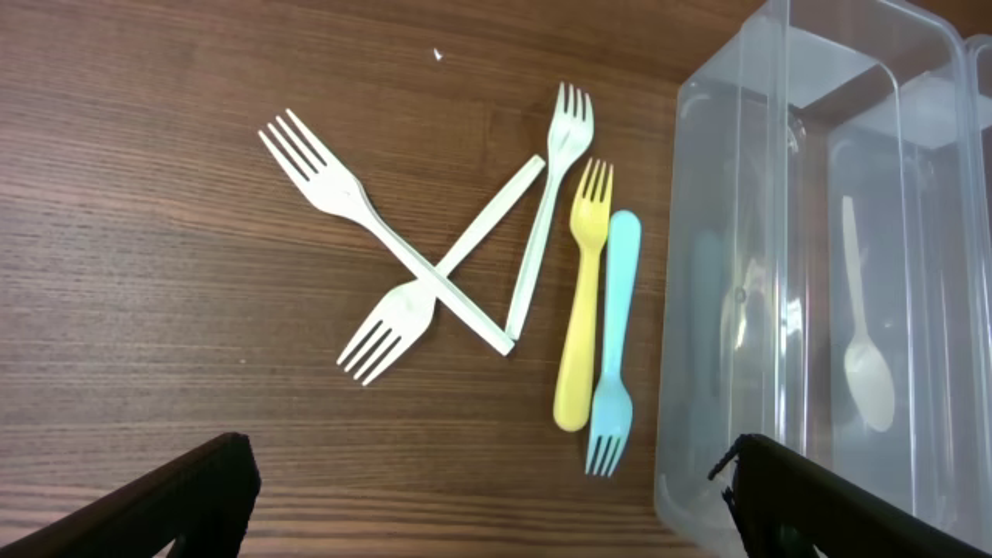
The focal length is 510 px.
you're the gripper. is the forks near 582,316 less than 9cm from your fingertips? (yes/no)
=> No
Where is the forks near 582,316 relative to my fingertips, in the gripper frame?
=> 5.0cm right, 7.5cm down, 18.2cm forward
